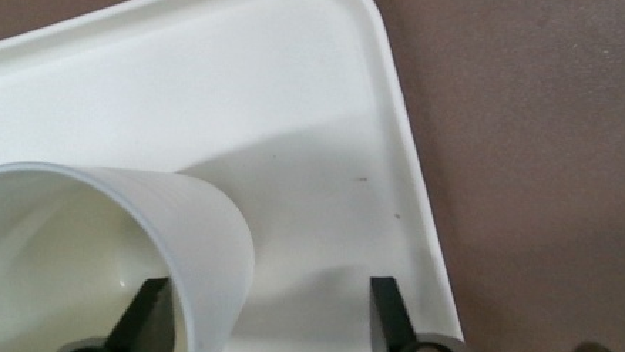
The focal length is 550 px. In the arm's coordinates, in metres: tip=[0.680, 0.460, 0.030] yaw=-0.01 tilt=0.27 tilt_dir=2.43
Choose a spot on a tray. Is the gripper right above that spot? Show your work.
Tray: pixel (316, 42)
Spot straight below the gripper: (269, 301)
Offset right in the picture ≈ 0.010 m
Offset up in the picture ≈ 0.081 m
Picture right, in the arm's axes = (cos(yaw), sin(yaw)) = (cos(-0.01), sin(-0.01)) = (1.000, -0.010)
Picture up, in the arm's axes = (-sin(yaw), cos(yaw)) = (0.010, 1.000)
Move = offset right × picture right + offset up × picture up = 0.010 × (1.000, -0.010) + 0.081 × (0.010, 1.000) = (0.011, 0.081) m
Target = tip + move = (0.680, 0.460) + (0.011, 0.081) = (0.691, 0.541) m
Length of the move = √(0.011² + 0.081²) = 0.082 m
Lined up (within 0.02 m)? 0.082 ≥ 0.02, so no
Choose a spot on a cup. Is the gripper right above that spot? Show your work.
Cup: pixel (46, 284)
Spot straight below the gripper: (269, 301)
Offset right in the picture ≈ -0.071 m
Offset up in the picture ≈ 0.003 m
Picture right, in the arm's axes = (cos(yaw), sin(yaw)) = (cos(-0.01), sin(-0.01)) = (1.000, -0.010)
Picture up, in the arm's axes = (-sin(yaw), cos(yaw)) = (0.010, 1.000)
Move = offset right × picture right + offset up × picture up = -0.071 × (1.000, -0.010) + 0.003 × (0.010, 1.000) = (-0.071, 0.004) m
Target = tip + move = (0.680, 0.460) + (-0.071, 0.004) = (0.609, 0.464) m
Length of the move = √((-0.071)² + 0.004²) = 0.071 m
Lined up (within 0.02 m)? 0.071 ≥ 0.02, so no
